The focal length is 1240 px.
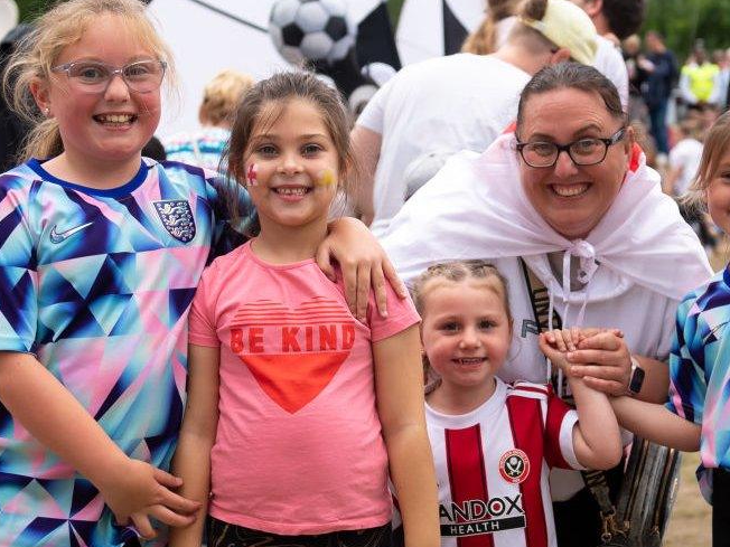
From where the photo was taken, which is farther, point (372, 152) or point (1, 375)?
point (372, 152)

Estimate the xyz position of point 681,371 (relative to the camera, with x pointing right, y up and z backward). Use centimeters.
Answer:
(76, -24, -294)

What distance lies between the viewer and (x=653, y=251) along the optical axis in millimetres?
2989

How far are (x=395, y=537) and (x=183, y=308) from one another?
2.51ft

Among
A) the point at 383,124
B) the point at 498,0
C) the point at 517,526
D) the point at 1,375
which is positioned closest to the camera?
the point at 1,375

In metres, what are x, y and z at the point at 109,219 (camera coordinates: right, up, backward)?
(-0.51, 0.11, -2.53)

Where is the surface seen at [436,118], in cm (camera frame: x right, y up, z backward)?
(25, 55, -443)

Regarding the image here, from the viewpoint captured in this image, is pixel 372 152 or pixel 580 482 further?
pixel 372 152

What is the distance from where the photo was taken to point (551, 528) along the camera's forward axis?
2935 millimetres

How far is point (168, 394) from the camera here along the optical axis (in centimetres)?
257

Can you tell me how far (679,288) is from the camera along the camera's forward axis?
301 cm

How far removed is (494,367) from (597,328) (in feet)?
0.97

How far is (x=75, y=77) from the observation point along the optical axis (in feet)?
8.36

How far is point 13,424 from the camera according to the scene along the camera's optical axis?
2.55 m

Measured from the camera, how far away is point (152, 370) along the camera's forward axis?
254cm

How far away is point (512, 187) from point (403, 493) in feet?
2.93

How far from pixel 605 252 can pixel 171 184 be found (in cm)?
106

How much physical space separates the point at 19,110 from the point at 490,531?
1.45m

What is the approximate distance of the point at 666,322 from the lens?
3.10 meters

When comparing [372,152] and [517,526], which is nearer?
[517,526]

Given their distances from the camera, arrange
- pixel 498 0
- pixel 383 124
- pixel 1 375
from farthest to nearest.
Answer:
pixel 498 0
pixel 383 124
pixel 1 375

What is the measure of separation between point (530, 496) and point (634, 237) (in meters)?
0.67

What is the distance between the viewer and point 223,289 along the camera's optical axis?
261 cm
